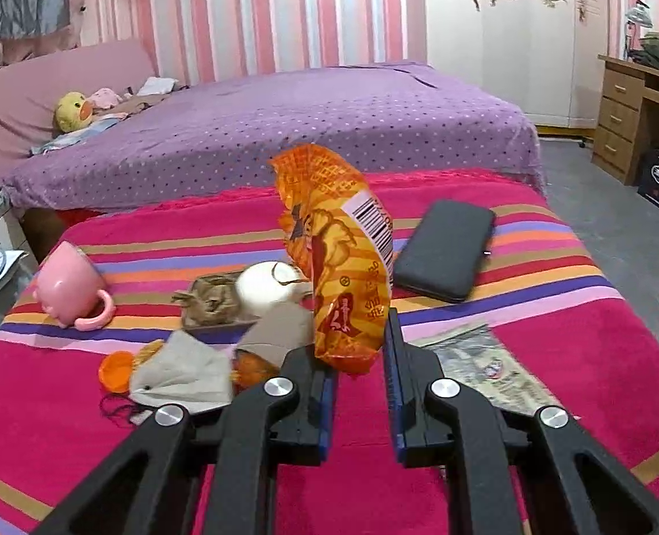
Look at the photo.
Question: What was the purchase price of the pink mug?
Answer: The photo cannot show that.

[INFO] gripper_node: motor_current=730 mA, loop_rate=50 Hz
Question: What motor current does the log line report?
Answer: 730 mA

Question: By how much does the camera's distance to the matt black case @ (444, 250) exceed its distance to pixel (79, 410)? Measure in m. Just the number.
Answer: 0.106

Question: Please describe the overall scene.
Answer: The scene is a bedroom in which a dark two-fingered gripper holds an orange packet over a bright pink striped cloth. A pink mug, a black rectangular item, a crumpled white item and other small objects lie on the cloth. Behind it are a bed with a purple spotted cover, a striped curtain and a wooden desk with drawers.

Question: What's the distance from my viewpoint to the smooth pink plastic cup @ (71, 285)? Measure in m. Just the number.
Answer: 0.294

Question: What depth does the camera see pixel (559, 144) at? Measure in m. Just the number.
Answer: 2.071

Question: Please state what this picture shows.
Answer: A gripper holds an orange snack packet above a striped cloth with assorted small items on it, in a bedroom.

